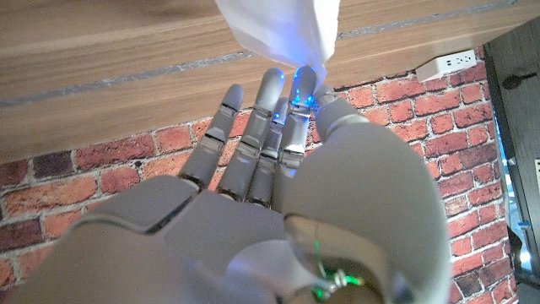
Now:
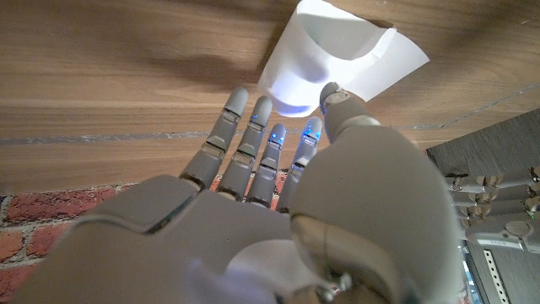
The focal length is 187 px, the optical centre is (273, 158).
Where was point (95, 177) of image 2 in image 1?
[131, 125]
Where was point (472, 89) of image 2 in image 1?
out of view
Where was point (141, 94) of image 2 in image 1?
[138, 16]
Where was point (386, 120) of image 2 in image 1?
[430, 7]
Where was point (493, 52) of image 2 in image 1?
out of view
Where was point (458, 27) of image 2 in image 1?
out of view
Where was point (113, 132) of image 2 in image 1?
[128, 71]
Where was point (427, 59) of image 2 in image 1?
out of view
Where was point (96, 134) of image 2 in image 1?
[114, 76]
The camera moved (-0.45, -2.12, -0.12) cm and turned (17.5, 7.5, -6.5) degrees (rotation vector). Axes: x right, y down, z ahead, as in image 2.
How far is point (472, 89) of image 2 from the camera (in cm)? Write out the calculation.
Same point in image 1: out of view, so can't triangulate
Depth by eye: about 31.1 cm
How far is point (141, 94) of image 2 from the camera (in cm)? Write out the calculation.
Same point in image 1: (138, 16)
Lens distortion: small, but non-square pixels can throw off triangulation
Depth by eye: about 19.1 cm
